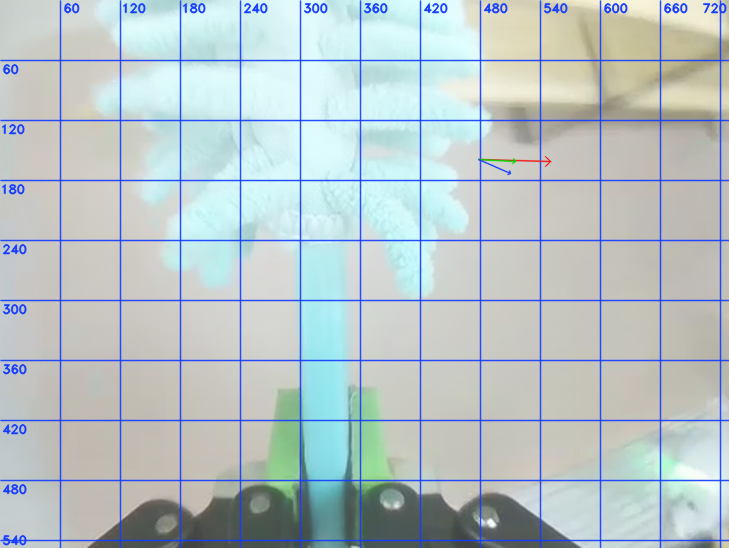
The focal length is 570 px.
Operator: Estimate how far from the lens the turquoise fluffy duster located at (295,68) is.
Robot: Looking through the camera, the turquoise fluffy duster located at (295,68) is about 3.5 inches away.
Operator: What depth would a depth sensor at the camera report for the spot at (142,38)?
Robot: The z-distance from the camera to the spot at (142,38) is 3.4 inches.
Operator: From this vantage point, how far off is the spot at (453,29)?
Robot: The distance from the camera to the spot at (453,29) is 3.9 inches.
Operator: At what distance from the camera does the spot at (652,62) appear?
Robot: The camera is separated from the spot at (652,62) by 22.0 inches.
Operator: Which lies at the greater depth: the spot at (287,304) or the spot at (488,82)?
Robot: Between the spot at (287,304) and the spot at (488,82), the more distant from the lens is the spot at (287,304).
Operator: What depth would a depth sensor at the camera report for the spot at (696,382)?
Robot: The depth of the spot at (696,382) is 30.3 inches.
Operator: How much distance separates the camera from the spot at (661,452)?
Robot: The camera depth at the spot at (661,452) is 36.3 inches.
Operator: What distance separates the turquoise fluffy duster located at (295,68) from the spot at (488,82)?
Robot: The distance of the turquoise fluffy duster located at (295,68) from the spot at (488,82) is about 17.3 inches.
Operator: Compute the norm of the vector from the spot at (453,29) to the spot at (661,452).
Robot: The distance from the spot at (453,29) to the spot at (661,452) is 41.2 inches.
